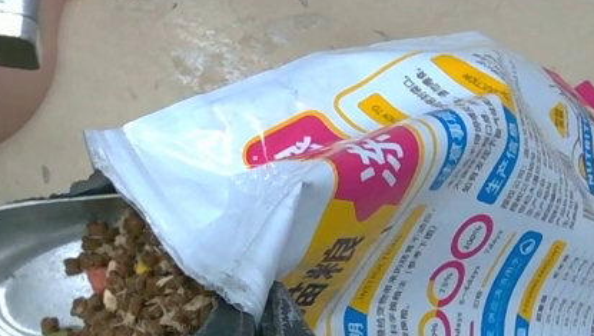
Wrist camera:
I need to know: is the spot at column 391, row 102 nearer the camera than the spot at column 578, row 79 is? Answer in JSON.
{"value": true}

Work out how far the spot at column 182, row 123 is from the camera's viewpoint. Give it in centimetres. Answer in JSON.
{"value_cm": 20.4}

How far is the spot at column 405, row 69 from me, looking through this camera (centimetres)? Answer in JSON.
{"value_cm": 22.7}

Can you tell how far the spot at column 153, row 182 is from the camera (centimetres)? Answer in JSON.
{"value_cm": 17.8}

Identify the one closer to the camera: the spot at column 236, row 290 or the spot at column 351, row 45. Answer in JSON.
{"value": "spot at column 236, row 290"}

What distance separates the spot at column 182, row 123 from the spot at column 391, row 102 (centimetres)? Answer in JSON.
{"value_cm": 6.9}

